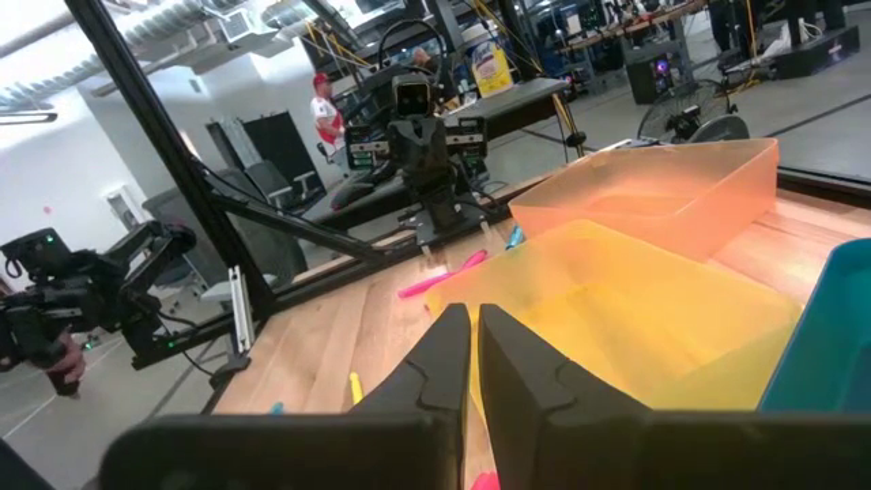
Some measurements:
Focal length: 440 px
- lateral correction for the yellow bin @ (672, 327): right
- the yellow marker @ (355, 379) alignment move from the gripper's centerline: left 94mm; down 245mm
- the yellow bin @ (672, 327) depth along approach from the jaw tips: 217mm
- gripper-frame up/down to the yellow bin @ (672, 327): down 131mm
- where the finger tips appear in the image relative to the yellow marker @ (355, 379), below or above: above
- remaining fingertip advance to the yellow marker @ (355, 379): 301mm
